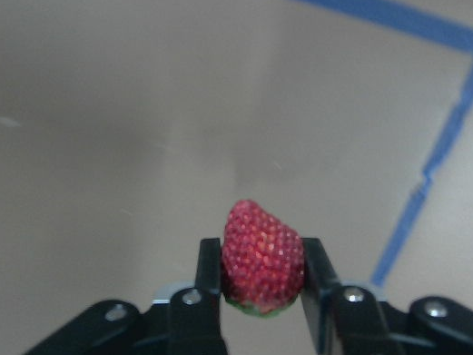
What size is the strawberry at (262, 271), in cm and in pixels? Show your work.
Real span ≈ 3.5 cm
Edge pixels: (262, 209), (262, 315)
Span in pixels = 315 - 209 = 106 px
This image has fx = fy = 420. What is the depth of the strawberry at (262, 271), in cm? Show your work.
Depth = focal length * real span / span in pixels = 420 * 3.5 / 106 = 13.9 cm
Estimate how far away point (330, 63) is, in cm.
16.2
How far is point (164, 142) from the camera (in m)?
0.164
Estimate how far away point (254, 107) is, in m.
0.164
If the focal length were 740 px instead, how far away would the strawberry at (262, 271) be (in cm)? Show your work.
Depth = focal length * real span / span in pixels = 740 * 3.5 / 106 = 24.4 cm
